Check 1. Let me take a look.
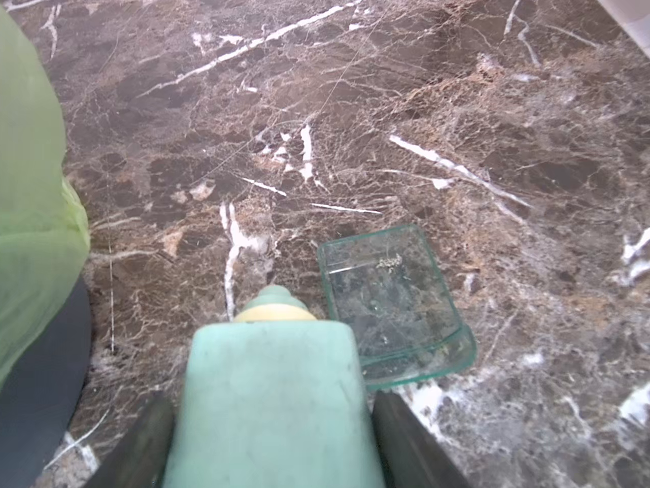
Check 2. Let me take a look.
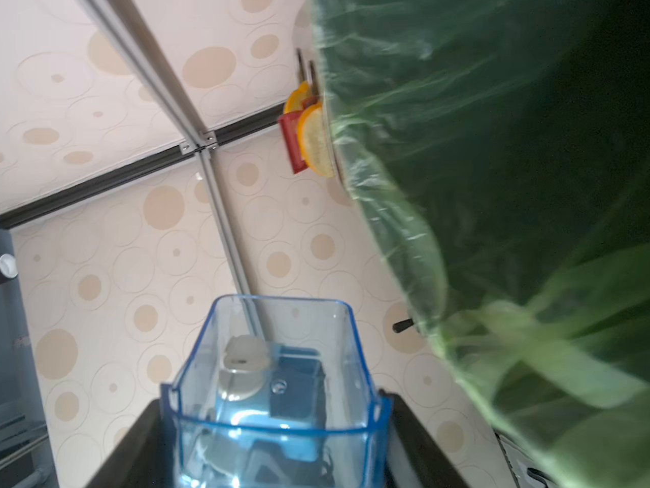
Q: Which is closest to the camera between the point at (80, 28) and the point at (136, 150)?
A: the point at (80, 28)
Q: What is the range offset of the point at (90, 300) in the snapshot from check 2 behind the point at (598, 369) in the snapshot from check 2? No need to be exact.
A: around 63 centimetres
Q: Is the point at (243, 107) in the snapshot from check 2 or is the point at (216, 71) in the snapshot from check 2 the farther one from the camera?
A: the point at (243, 107) in the snapshot from check 2
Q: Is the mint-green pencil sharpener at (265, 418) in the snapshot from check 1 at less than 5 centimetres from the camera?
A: no
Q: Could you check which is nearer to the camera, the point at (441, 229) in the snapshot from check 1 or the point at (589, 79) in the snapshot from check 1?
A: the point at (441, 229) in the snapshot from check 1
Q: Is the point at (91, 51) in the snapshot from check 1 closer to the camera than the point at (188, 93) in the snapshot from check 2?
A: yes
